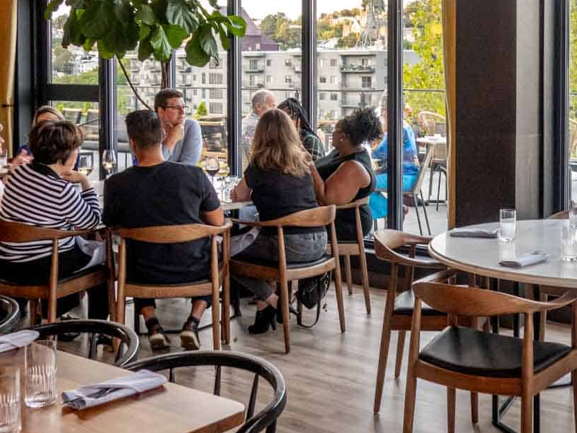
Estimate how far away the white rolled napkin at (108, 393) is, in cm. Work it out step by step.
Edges: (63, 405), (164, 376)
Actual size: about 25.4 cm
Size in the image = sqrt((164 - 63)^2 + (405 - 376)^2) = 105 px
Focal length: about 880 px
Depth = focal length * actual size / size in the image = 880 * 25.4 / 105 = 212.9 cm
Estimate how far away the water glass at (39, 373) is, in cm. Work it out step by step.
Edges: (39, 340), (43, 408)
Actual size: about 16.0 cm
Size in the image = sqrt((43 - 39)^2 + (408 - 340)^2) = 68 px
Depth = focal length * actual size / size in the image = 880 * 16.0 / 68 = 207.1 cm
